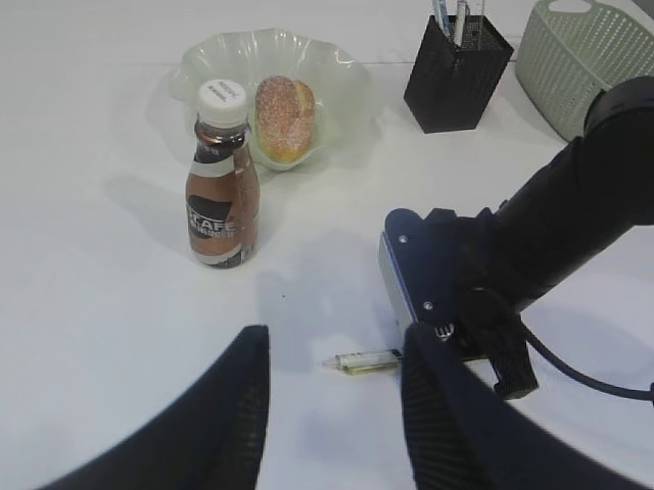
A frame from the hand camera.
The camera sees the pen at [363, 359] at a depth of 15.8 in.
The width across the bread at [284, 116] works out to 2.4 in.
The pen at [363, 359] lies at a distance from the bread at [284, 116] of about 9.6 in.
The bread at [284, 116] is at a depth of 19.4 in.
